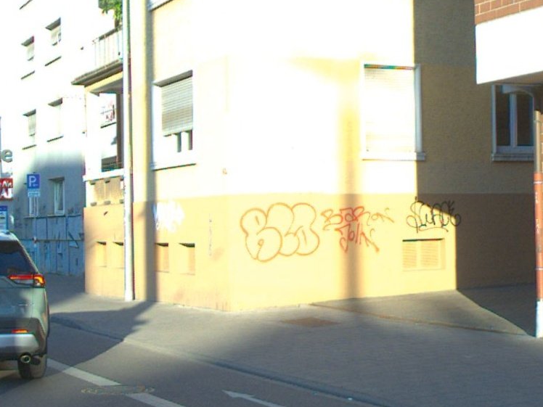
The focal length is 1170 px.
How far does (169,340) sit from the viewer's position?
17.7 meters

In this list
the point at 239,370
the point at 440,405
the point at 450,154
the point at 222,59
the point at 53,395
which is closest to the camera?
the point at 440,405

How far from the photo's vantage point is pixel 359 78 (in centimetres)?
2317

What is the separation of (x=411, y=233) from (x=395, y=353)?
9.27 meters

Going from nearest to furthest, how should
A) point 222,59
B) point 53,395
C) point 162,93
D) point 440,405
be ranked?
point 440,405 → point 53,395 → point 222,59 → point 162,93

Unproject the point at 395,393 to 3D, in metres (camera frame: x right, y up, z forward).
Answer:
(1.21, -1.76, 11.33)

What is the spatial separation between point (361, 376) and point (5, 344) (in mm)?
3811

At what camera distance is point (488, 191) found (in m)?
24.3

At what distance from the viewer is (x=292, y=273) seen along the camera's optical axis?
2243cm

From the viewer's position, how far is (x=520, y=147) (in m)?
25.0

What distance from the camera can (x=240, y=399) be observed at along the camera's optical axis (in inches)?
447

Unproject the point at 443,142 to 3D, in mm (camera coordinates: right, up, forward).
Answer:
(3523, 1184, 24001)

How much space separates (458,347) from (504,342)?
25.6 inches

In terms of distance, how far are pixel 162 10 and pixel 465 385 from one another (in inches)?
613

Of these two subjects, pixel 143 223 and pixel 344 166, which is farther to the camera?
pixel 143 223

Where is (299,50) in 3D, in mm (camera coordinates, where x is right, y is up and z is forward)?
(539, 2809, 22675)

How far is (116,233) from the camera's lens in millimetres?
28596

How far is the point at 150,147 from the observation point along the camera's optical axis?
26445 mm

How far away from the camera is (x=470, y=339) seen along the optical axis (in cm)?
1554

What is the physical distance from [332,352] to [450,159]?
984 cm

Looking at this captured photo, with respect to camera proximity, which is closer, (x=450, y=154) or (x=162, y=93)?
(x=450, y=154)

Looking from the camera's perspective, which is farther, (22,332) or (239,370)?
(239,370)

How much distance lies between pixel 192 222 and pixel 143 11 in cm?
546
